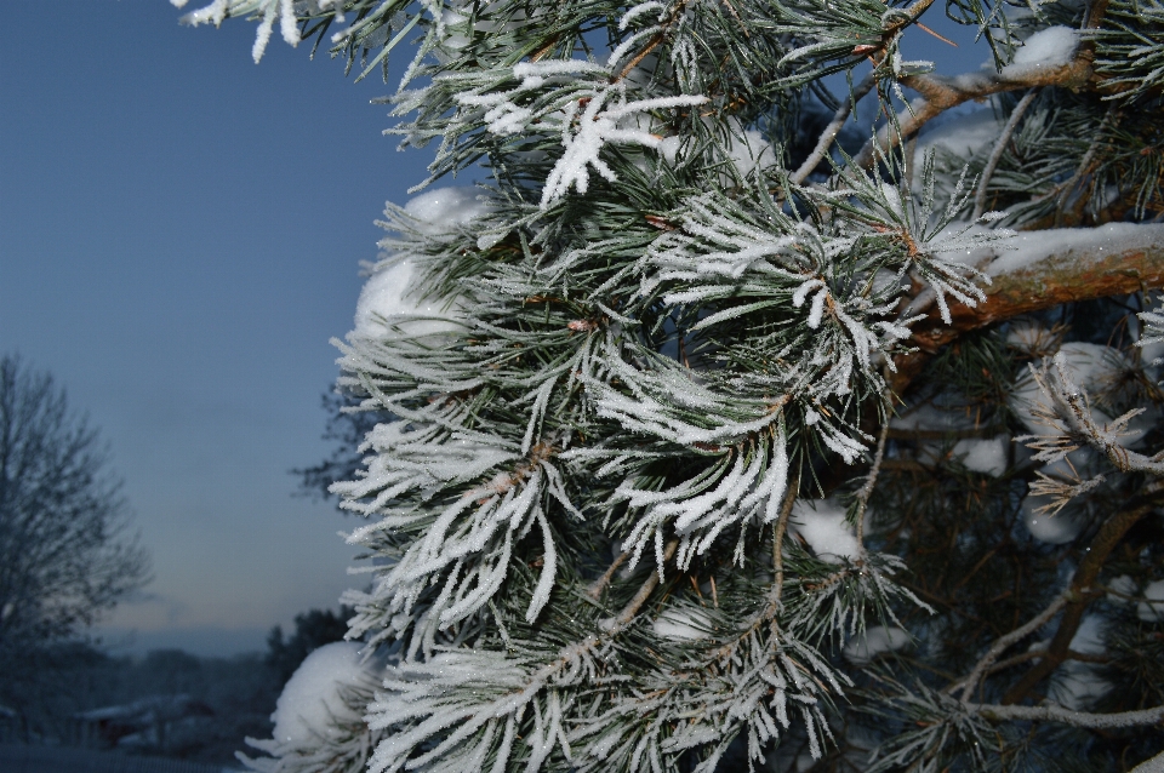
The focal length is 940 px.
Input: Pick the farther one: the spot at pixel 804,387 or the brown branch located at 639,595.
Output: The brown branch located at 639,595.
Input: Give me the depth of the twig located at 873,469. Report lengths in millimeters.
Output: 640 mm.
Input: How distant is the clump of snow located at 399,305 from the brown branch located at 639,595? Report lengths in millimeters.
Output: 250 mm.
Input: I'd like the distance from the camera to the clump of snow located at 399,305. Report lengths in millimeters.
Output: 633 mm.
